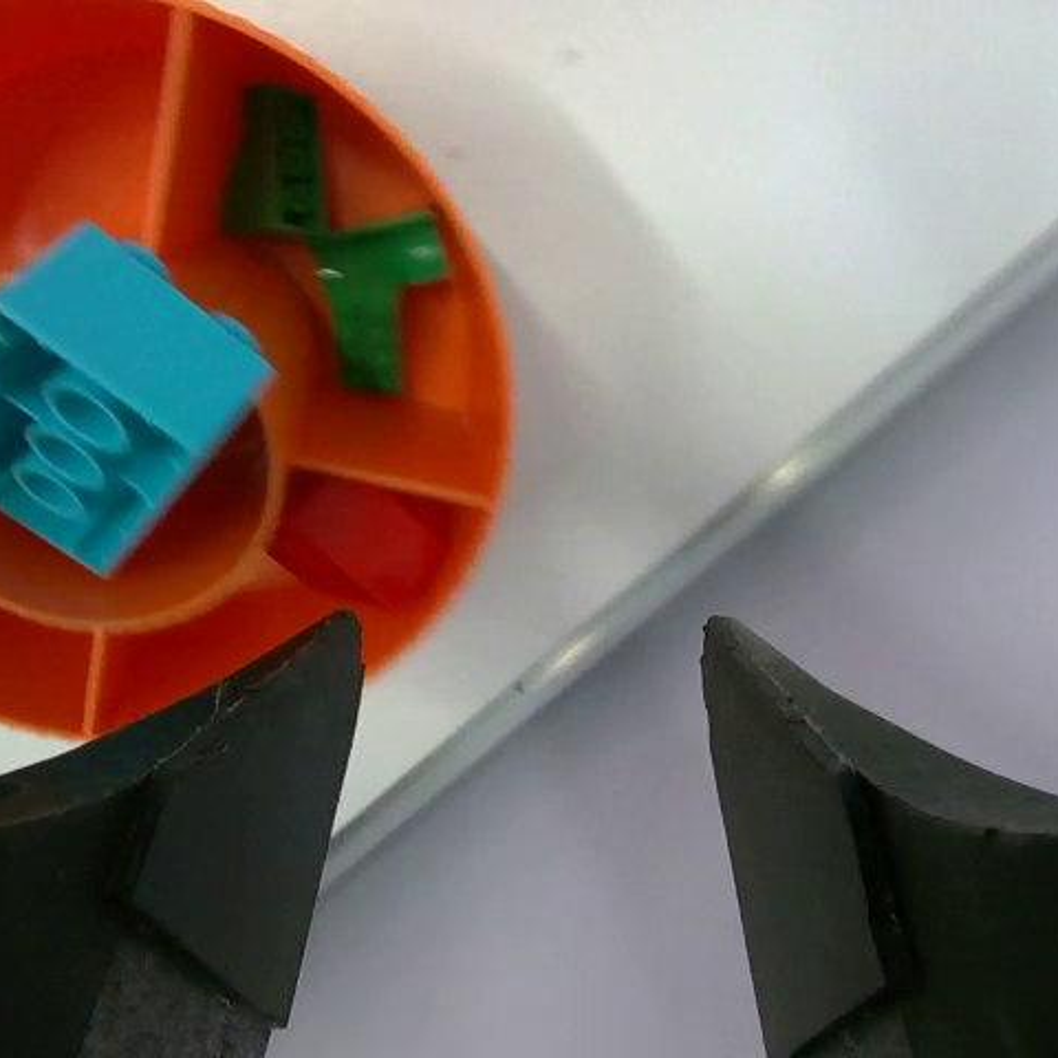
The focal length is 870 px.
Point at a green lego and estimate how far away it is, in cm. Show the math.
Position in the image: (274, 197)
Edge pixels: (276, 87), (276, 234)
Span in the image = 234 - 87 = 147 px
True span ~ 3.1 cm
Distance from the camera = focal length * true span / span in the image = 870 * 3.1 / 147 = 18.3 cm
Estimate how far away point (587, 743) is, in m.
0.333
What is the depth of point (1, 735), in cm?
29.5
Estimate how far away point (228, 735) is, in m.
0.093
